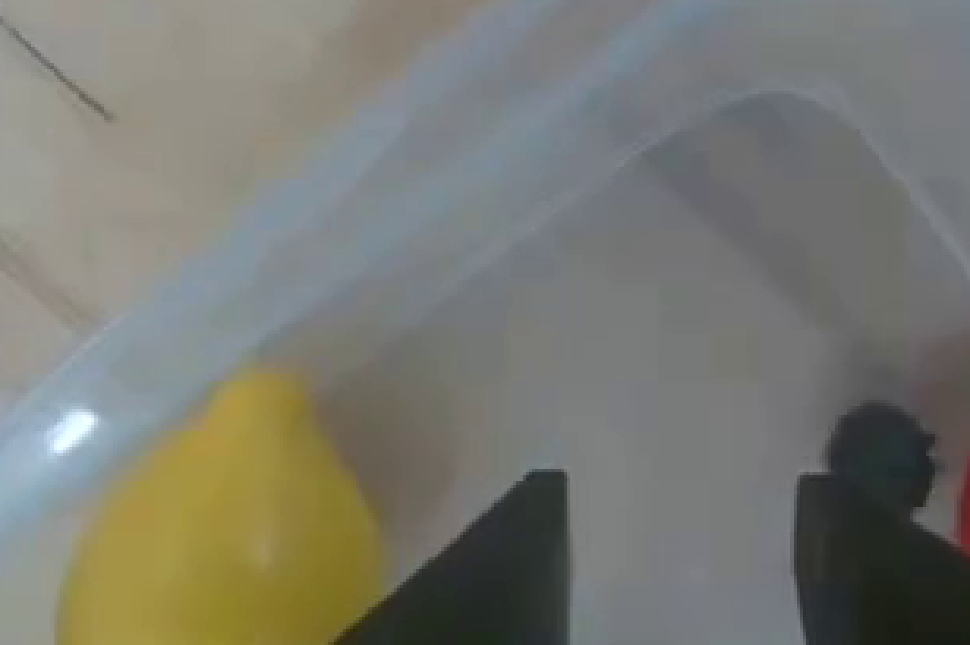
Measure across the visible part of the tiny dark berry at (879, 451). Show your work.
Actual size ≈ 1.7 cm
Edges: (836, 422), (930, 486)
Apparent size = √((930 - 836)² + (486 - 422)²) = 114 px
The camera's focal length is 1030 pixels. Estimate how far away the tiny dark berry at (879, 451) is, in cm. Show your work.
Depth = focal length · actual size / apparent size = 1030 · 1.7 / 114 = 15.4 cm
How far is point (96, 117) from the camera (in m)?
0.139
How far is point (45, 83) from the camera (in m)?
0.137
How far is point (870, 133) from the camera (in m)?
0.130
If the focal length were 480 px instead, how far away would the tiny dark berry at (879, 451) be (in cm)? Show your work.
Depth = focal length · actual size / apparent size = 480 · 1.7 / 114 = 7.2 cm
